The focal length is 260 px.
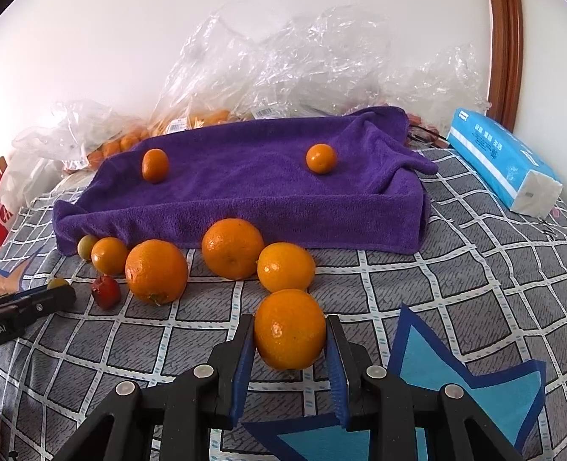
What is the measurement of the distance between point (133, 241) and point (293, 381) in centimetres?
17.0

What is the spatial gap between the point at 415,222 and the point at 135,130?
1.681 ft

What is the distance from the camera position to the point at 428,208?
0.185 meters

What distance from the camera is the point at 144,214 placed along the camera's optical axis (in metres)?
0.186

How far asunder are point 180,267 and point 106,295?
66 mm

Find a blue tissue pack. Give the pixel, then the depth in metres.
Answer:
(501, 162), 0.197 metres

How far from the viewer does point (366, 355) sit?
0.080m

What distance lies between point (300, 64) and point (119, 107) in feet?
1.391

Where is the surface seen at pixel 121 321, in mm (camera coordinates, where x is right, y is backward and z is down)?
(-112, -146, 59)

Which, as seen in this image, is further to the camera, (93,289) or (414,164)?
(414,164)

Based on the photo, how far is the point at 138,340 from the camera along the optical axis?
134 millimetres

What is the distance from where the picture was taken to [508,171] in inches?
7.45

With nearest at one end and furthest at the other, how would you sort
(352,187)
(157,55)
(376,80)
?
(352,187)
(376,80)
(157,55)

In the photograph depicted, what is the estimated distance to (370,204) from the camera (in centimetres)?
16.6

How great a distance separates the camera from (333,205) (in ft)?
0.556

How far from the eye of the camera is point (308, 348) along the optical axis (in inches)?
3.61

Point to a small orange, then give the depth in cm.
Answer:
(154,164), 27.1 cm

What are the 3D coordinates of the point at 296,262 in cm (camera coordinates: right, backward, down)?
(0.7, -14.6, 1.8)

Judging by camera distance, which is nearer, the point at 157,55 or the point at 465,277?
the point at 465,277

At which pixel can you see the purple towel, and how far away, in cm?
(250, 187), 25.3 cm
